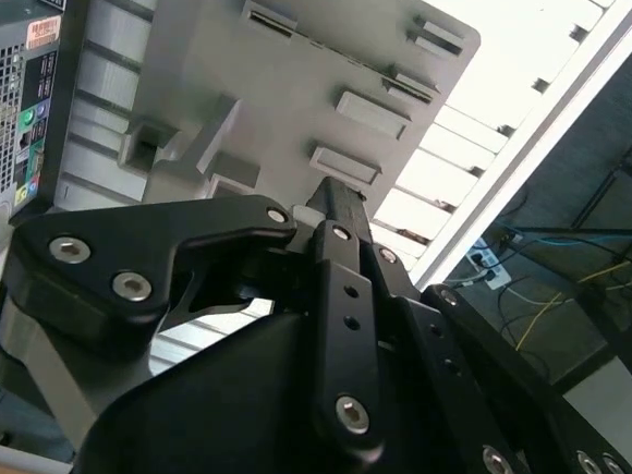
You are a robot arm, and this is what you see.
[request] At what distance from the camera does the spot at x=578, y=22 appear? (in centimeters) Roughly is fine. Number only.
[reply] 30
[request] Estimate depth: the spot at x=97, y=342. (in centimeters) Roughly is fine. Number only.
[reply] 7
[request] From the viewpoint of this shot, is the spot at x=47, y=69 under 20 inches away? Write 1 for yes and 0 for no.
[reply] 1
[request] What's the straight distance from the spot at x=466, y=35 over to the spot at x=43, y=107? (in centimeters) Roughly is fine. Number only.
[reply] 31
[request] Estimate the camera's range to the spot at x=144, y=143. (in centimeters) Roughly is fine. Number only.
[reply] 33
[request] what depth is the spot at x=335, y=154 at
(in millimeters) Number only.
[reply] 340
